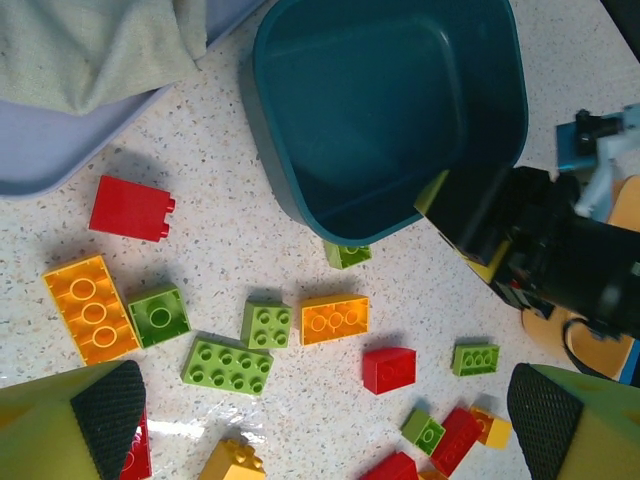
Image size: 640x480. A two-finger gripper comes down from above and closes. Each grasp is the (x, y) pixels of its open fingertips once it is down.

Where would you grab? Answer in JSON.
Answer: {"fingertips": [[233, 401], [246, 292]]}

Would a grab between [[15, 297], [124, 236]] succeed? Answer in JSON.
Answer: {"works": false, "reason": "blocked"}

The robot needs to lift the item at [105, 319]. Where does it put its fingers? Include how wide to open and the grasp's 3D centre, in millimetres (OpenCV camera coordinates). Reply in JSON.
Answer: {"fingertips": [[39, 316], [191, 280]], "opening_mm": 90, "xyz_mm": [-128, 37, 250]}

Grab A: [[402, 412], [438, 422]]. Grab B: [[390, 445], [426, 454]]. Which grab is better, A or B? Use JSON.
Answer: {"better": "A", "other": "slips"}

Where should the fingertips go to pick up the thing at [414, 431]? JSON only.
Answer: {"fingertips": [[394, 421], [441, 419]]}

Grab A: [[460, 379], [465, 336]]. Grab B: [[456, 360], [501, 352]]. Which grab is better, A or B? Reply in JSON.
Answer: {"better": "A", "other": "finger_hits_object"}

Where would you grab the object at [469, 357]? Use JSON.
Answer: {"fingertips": [[468, 380], [475, 334]]}

